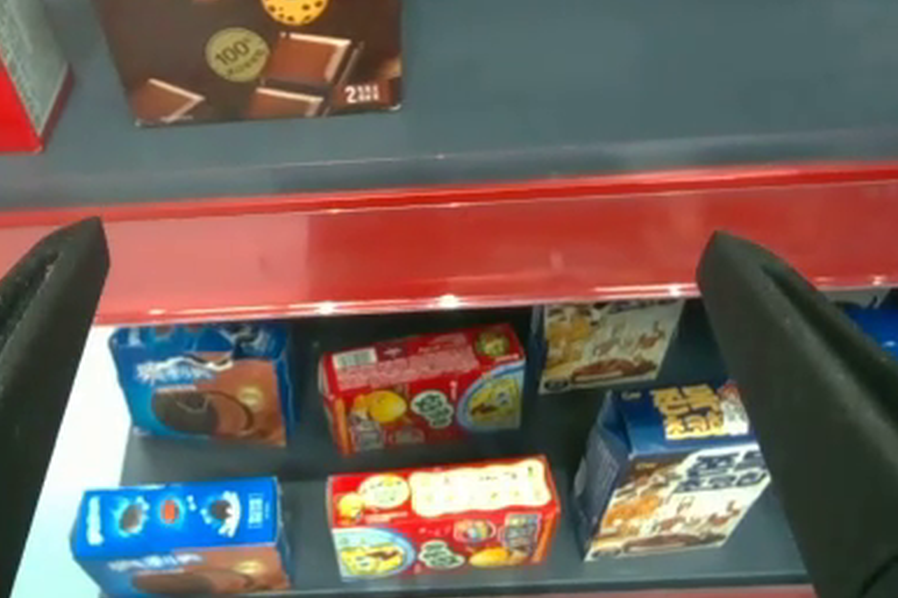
**How long is it, the red box at (x=443, y=517)? Reply in plain English.**
Approximately 13.8 cm.

